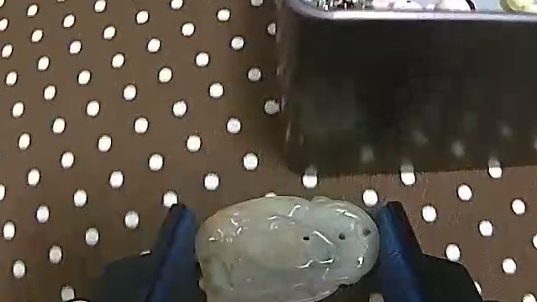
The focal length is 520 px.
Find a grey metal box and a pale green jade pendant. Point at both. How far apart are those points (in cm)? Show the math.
Grey metal box: pixel (464, 79), depth ≈ 9.4 cm
Pale green jade pendant: pixel (282, 261), depth ≈ 11.2 cm
Difference in the image plane ≈ 5.3 cm
Depth difference = 11.2 - 9.4 = 1.8 cm
Total distance = sqrt(difference in the image plane^2 + depth difference^2) = sqrt(5.3^2 + 1.8^2) = 5.6 cm
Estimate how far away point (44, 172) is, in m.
0.135
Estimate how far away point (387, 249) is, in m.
0.105
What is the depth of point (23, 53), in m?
0.155
